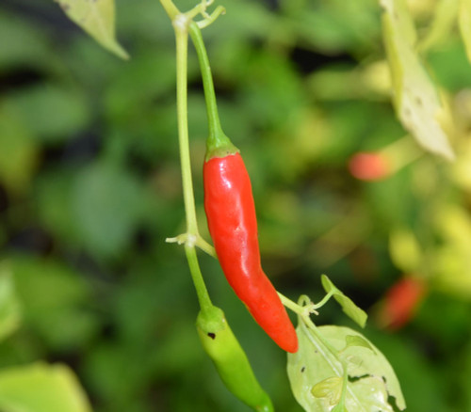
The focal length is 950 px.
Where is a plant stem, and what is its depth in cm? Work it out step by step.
Position in the image: (186, 152)
Opposite edges: (171, 3), (203, 310)
Span in pixels = sqrt((203 - 171)**2 + (310 - 3)**2) = 309 px
Physical span ~ 5.8 cm
Distance = focal length * physical span / span in pixels = 950 * 5.8 / 309 = 17.8 cm
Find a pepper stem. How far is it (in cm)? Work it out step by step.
Position in the image: (213, 116)
Opposite edges: (194, 22), (221, 156)
Span in pixels = sqrt((221 - 194)**2 + (156 - 22)**2) = 137 px
Physical span ~ 2.8 cm
Distance = focal length * physical span / span in pixels = 950 * 2.8 / 137 = 19.4 cm
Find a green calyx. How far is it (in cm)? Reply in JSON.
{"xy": [219, 147], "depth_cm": 19.0}
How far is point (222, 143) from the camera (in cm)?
19.1
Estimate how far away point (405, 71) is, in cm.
20.1
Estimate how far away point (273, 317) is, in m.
0.192
